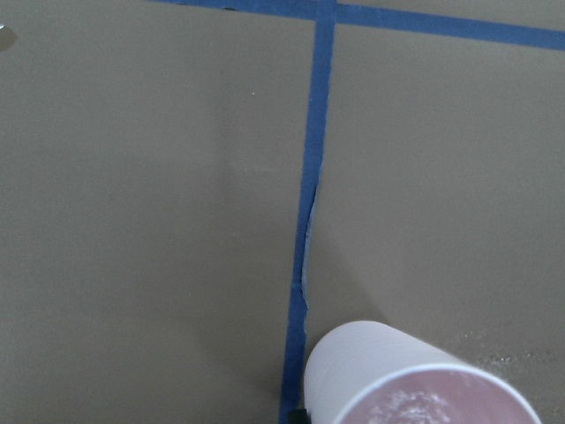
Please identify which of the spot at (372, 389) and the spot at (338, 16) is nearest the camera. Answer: spot at (372, 389)
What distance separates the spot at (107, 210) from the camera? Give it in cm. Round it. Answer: 20
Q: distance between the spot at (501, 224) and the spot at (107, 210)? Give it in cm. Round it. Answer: 20
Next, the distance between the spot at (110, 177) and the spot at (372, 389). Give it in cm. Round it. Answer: 15
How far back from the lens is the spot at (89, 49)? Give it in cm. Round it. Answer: 20
